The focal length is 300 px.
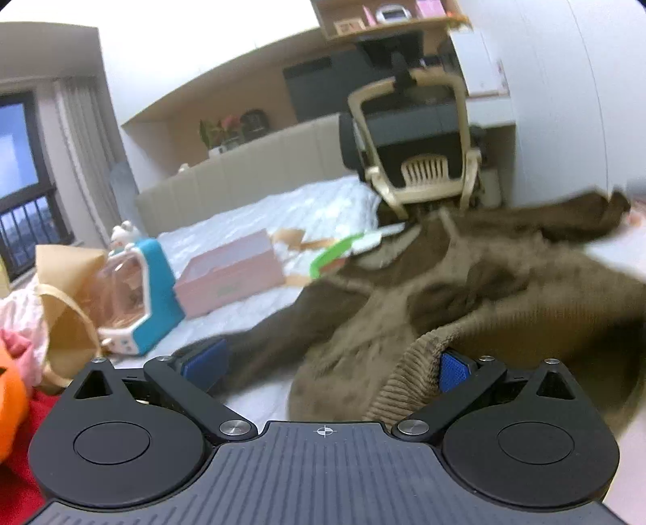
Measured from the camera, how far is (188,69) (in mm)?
1382

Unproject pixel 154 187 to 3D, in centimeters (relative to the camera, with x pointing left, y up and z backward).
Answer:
(109.0, 51.9, -168.1)

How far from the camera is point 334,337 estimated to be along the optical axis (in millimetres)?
307

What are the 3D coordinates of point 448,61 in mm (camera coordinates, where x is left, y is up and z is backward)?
(-805, 1334, -1506)

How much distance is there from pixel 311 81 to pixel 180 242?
129.1 centimetres

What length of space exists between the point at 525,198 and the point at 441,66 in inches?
41.86

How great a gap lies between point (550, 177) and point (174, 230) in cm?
211.4

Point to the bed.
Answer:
(282, 210)

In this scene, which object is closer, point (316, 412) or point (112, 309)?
point (316, 412)

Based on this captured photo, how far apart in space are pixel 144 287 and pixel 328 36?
1744mm

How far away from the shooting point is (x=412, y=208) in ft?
3.985

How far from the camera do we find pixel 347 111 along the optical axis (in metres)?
1.095

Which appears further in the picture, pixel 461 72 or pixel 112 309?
pixel 461 72

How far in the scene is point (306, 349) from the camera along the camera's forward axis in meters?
0.304

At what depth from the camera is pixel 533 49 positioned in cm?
81.9

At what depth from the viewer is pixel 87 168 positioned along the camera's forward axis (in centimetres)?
189.3

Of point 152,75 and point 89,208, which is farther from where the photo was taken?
point 89,208

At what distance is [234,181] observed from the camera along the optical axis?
5.197ft
